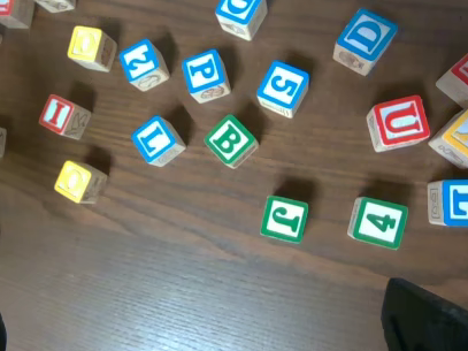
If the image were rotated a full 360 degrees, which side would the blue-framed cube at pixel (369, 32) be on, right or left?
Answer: right
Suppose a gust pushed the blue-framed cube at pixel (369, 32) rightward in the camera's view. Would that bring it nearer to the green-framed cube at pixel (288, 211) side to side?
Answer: no
